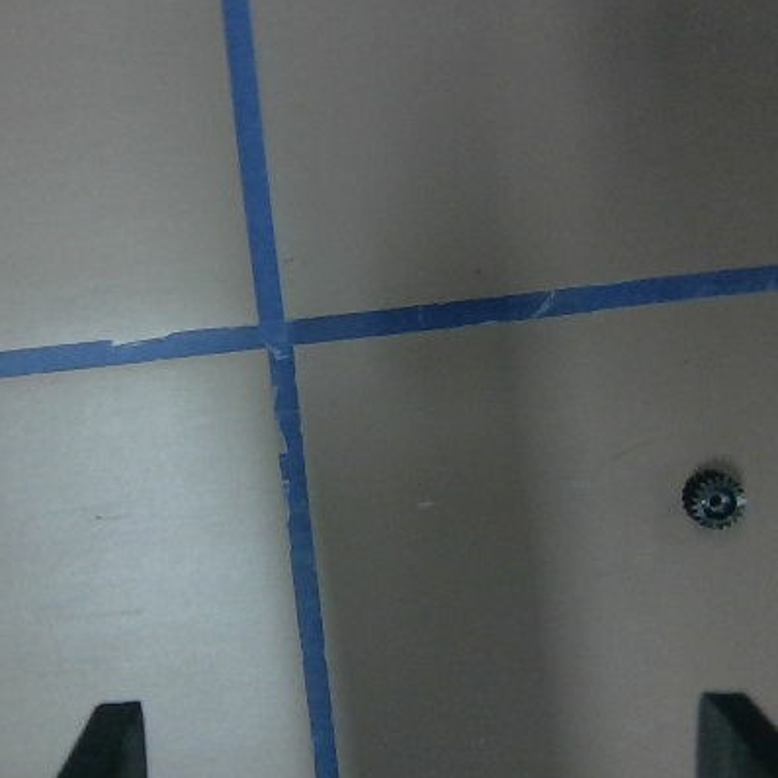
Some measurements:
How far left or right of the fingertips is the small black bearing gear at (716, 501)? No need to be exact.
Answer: It comes to 13 cm right.
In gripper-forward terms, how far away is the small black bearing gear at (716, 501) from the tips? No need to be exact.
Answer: 20 cm more.
